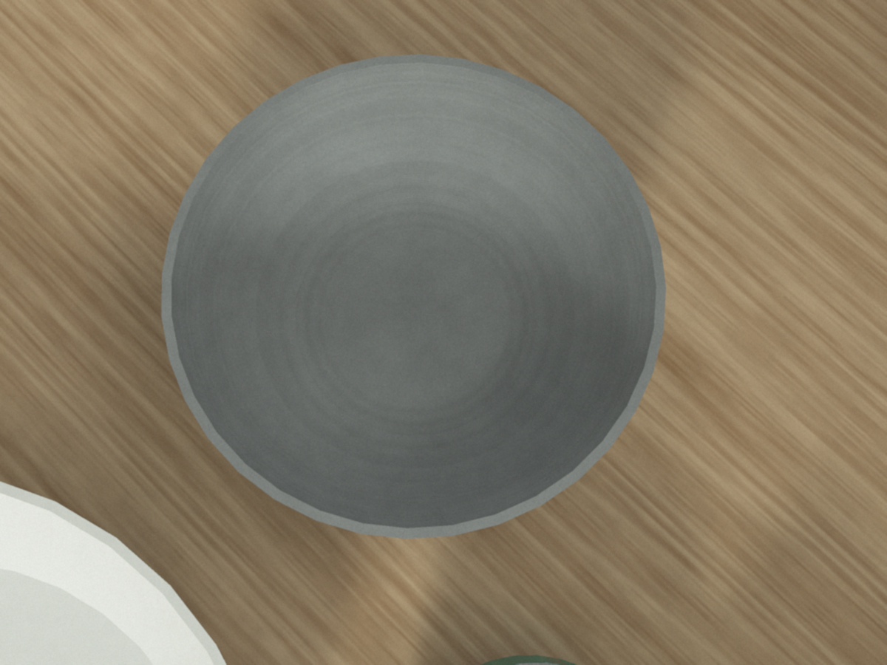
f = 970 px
Prompt: Estimate how far from the lens the surface at <627, 147> is. Roughly is fine.
Response: 36 cm

Prompt: Camera-to-bowl at <413, 296> range? Roughly is fine.
Response: 34 cm

Prompt: Depth reading at the surface at <627, 212>? Roughly is fine.
Response: 31 cm

Prompt: From this vantage point, how far off is the surface at <94, 495>? Roughly is fine.
Response: 32 cm

